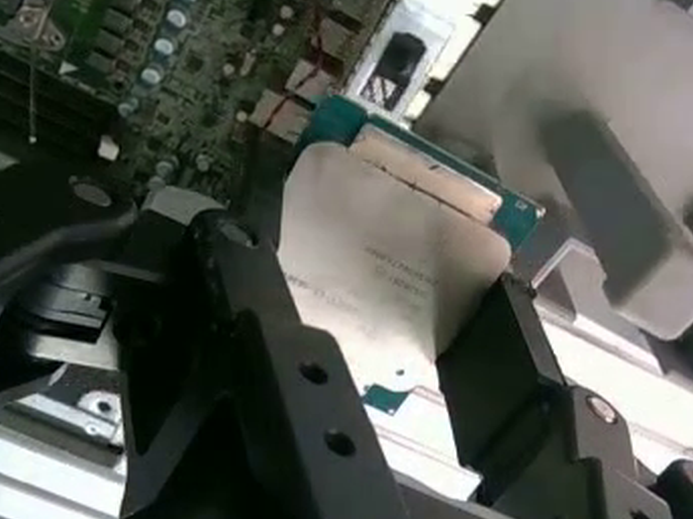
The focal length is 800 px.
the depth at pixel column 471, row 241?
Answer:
Estimated at 14.6 cm.
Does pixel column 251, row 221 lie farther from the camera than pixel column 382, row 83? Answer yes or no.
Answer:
No
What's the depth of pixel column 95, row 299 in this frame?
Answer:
Maybe 10.7 cm.
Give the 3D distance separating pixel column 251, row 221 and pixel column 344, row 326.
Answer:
I get 3.7 cm.
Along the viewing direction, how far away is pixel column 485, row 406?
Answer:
13.9 cm, roughly.
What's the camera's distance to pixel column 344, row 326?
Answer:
15.2 cm from the camera.
